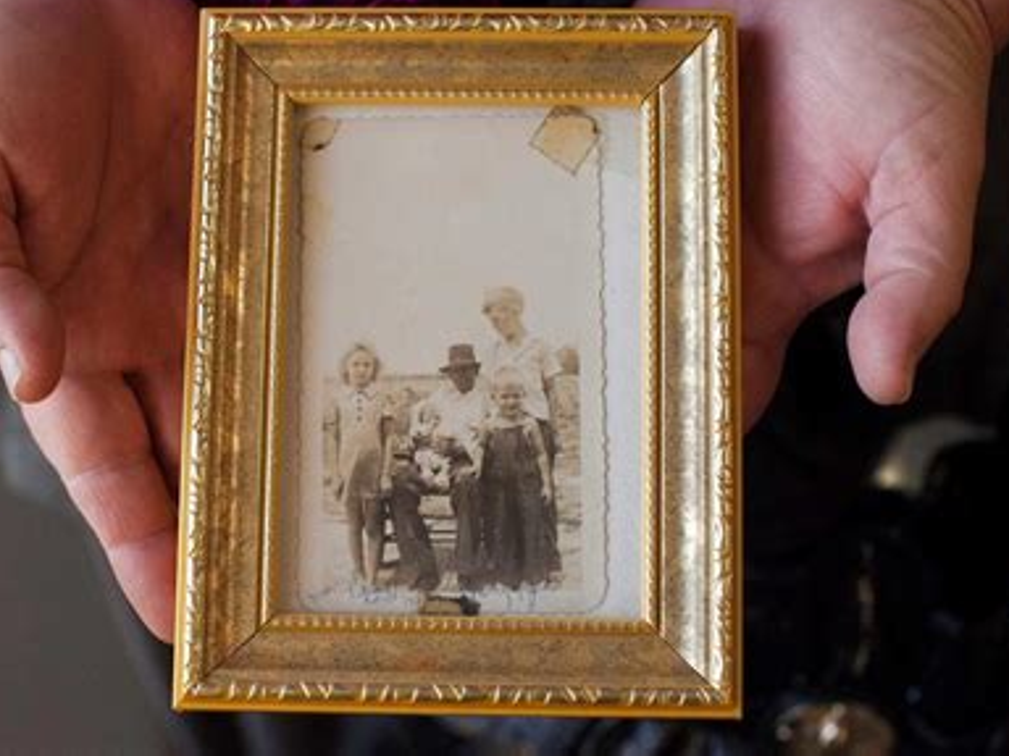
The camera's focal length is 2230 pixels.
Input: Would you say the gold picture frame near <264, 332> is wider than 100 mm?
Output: Yes.
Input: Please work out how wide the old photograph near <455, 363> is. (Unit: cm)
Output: Probably around 8.4 cm.
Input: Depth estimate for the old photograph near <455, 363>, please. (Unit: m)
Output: Around 0.548 m.
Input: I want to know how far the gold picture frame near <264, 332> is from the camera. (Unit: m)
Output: About 0.546 m.
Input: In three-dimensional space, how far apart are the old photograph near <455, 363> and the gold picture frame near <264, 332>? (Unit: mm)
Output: approx 48 mm
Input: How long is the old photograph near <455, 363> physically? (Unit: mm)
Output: I make the old photograph near <455, 363> about 123 mm.
